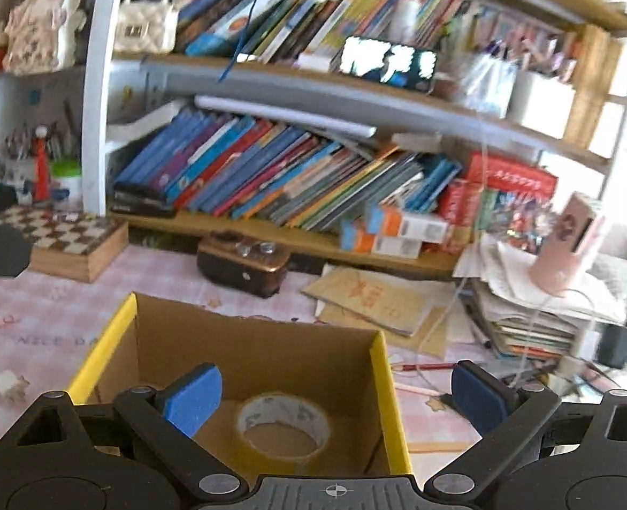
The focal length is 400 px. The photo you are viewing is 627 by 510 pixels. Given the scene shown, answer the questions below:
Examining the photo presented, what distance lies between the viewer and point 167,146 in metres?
0.689

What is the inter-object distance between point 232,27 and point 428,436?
663 millimetres

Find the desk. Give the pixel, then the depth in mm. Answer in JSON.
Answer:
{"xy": [41, 297], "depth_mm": 480}

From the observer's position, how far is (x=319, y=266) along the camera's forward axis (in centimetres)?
71.2

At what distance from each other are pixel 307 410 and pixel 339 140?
0.476m

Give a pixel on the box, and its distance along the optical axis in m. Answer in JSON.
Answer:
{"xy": [250, 345], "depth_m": 0.363}

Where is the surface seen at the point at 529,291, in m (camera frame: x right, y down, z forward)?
(0.337, 0.055, 0.560)

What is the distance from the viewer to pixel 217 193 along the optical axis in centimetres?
72.2

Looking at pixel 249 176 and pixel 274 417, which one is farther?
pixel 249 176

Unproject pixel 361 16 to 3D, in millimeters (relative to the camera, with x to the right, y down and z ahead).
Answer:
(75, -405, 588)

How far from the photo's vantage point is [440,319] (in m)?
0.595

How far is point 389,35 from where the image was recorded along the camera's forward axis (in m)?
0.581

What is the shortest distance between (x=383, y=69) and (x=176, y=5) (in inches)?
14.36

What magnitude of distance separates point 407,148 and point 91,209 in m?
0.605

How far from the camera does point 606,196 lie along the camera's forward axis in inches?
23.84

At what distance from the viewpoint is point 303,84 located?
674mm

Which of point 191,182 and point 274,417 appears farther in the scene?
point 191,182

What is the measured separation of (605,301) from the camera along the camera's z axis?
21.24 inches

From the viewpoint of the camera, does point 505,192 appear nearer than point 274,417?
No
